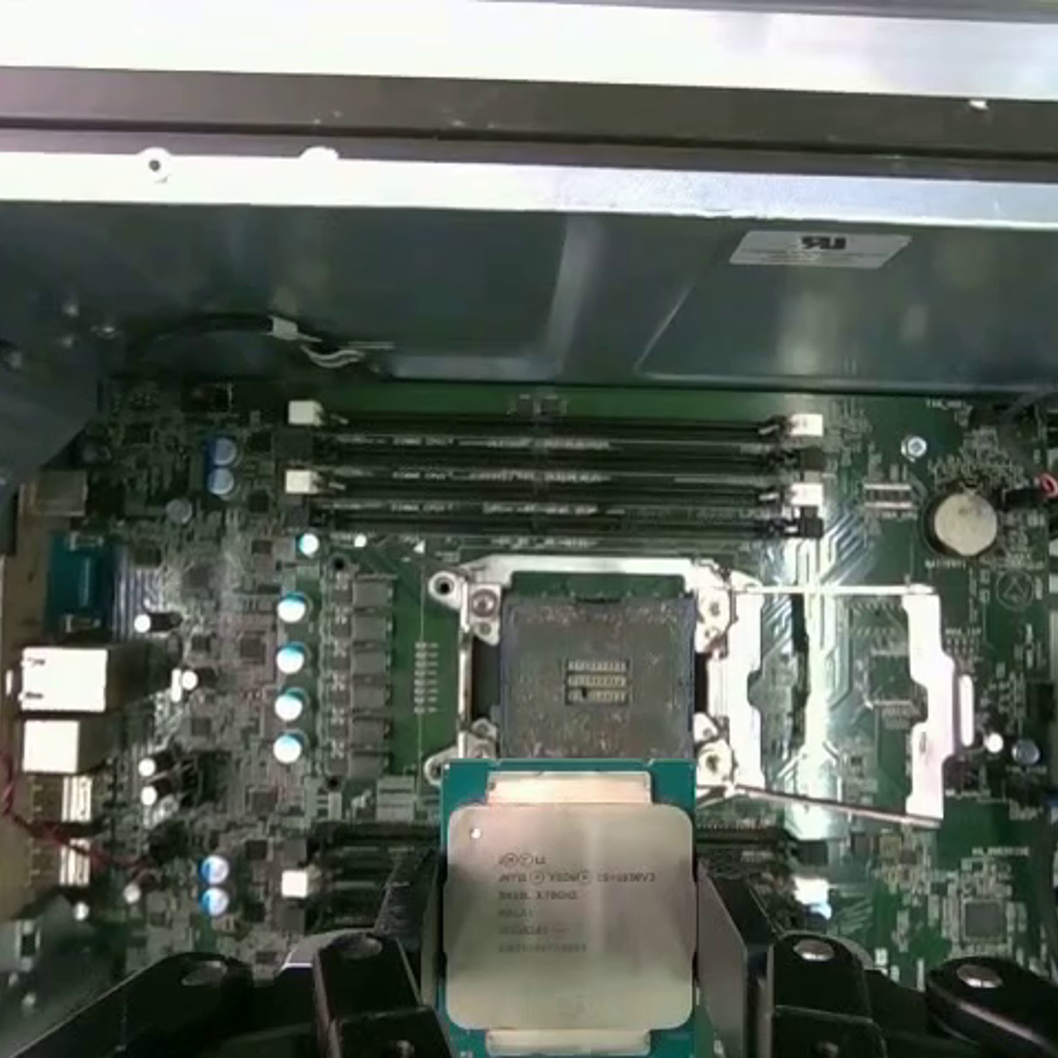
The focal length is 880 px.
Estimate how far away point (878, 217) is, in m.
0.12
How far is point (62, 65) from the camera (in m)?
0.12
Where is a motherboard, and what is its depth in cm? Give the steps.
Location: (391, 583)
Opposite edges: (169, 672), (1047, 684)
Apparent span = √((1047 − 169)² + (684 − 672)²) = 878 px
Physical span ≈ 27.0 cm
Depth = focal length × physical span ÷ apparent span = 880 × 27.0 ÷ 878 = 27.1 cm
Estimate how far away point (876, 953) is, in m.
0.27
